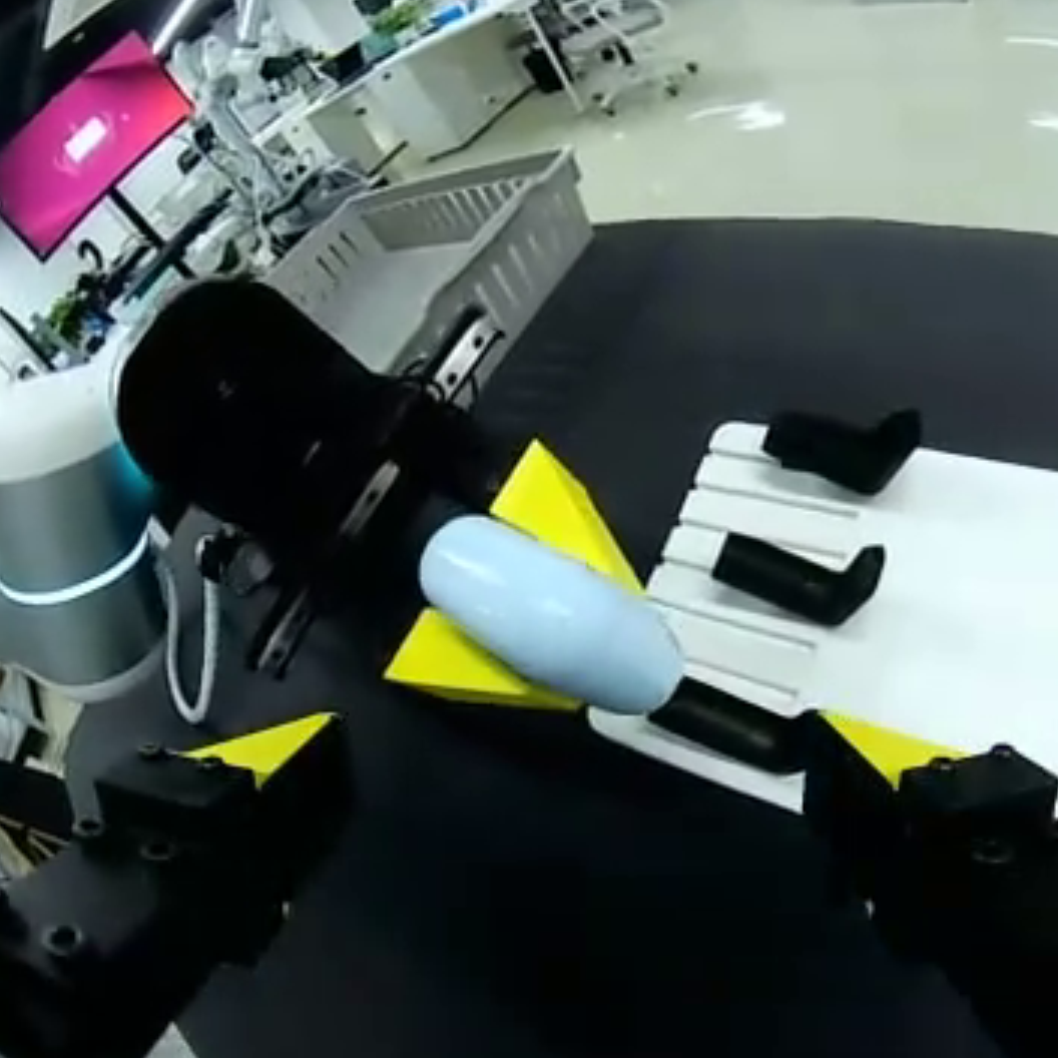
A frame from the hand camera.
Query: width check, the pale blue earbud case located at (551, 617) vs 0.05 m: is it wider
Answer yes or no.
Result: no
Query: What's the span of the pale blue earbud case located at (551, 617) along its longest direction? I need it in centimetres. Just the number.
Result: 5.4
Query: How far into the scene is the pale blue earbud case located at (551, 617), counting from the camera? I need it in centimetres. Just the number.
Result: 10.7
